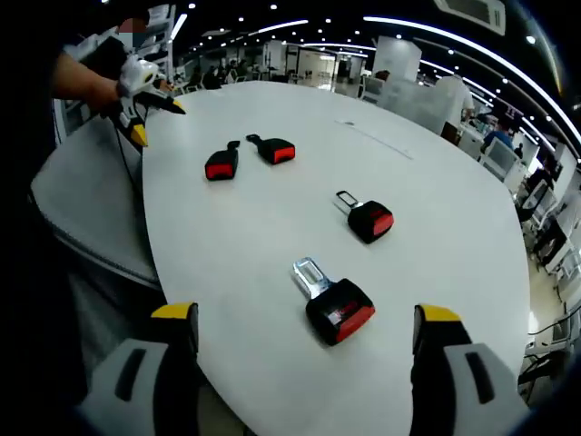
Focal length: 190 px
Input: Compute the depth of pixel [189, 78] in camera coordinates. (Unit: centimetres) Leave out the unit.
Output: 313.7
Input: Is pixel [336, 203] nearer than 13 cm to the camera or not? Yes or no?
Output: no
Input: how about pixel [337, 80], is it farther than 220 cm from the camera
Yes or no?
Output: yes
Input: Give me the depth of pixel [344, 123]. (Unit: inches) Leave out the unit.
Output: 23.0
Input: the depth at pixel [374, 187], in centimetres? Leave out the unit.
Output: 32.3
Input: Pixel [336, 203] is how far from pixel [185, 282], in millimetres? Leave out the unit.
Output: 231
